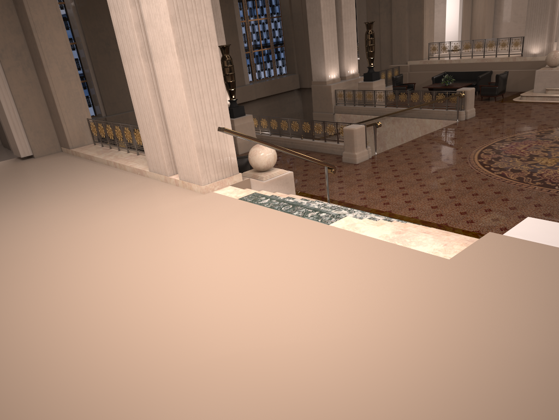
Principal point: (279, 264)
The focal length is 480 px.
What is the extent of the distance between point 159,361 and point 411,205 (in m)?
6.07

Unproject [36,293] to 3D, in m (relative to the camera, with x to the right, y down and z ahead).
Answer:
(-2.53, 0.29, 5.00)

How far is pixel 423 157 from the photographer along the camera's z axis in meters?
11.0

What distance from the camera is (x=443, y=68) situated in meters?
18.5

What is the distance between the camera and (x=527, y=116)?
43.7ft

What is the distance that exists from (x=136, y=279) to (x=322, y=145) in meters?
8.52

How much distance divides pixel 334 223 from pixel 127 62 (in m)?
4.51

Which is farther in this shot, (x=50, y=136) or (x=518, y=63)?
(x=518, y=63)

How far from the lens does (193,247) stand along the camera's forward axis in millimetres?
5568

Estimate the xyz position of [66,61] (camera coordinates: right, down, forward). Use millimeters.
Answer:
(-4773, -4566, 10796)

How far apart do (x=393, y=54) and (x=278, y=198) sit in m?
16.1

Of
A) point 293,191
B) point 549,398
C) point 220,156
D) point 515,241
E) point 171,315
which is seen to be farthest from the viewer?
point 293,191

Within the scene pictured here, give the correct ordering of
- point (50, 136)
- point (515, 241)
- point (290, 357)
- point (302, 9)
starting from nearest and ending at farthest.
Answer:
point (290, 357) → point (515, 241) → point (50, 136) → point (302, 9)

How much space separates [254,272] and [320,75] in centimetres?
1420

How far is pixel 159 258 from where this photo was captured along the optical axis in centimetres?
541

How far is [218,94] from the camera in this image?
7.05 meters

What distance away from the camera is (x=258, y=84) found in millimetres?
22934

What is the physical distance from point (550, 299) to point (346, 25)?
15839 mm

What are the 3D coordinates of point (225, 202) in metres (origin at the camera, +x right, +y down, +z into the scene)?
(-0.77, -0.90, 6.89)

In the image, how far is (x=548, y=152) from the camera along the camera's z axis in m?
10.2

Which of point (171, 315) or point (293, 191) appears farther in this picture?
point (293, 191)

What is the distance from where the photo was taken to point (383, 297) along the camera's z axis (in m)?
4.11

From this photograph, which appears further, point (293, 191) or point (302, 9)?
point (302, 9)
